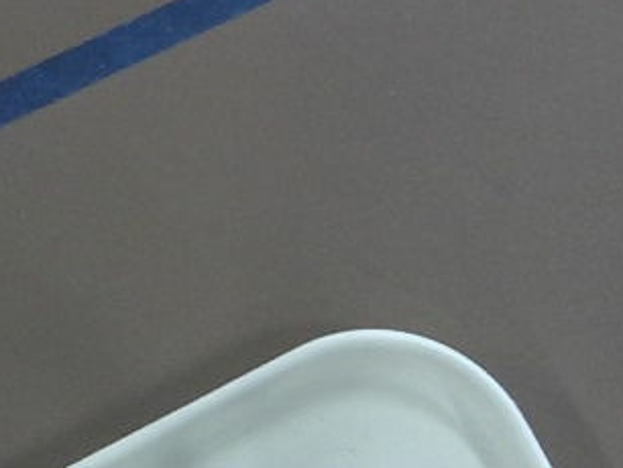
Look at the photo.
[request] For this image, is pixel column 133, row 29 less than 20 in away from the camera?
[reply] yes
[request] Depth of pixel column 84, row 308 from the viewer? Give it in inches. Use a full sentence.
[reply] The depth of pixel column 84, row 308 is 8 in.
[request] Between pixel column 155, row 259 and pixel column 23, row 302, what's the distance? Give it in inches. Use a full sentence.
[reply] Taking depth into account, pixel column 155, row 259 and pixel column 23, row 302 are 1 in apart.
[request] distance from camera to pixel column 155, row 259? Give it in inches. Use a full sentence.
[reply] The camera sees pixel column 155, row 259 at a depth of 8 in.
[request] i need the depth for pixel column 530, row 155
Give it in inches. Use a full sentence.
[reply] In camera coordinates, pixel column 530, row 155 has a depth of 8 in.
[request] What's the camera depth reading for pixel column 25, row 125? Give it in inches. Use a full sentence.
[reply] The estimated depth of pixel column 25, row 125 from the camera is 8 in.
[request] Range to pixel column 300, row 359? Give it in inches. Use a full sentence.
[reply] Judging by eye, pixel column 300, row 359 is 8 in from the camera.
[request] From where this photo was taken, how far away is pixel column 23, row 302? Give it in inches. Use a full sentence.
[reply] Relative to the camera, pixel column 23, row 302 sits at a depth of 8 in.
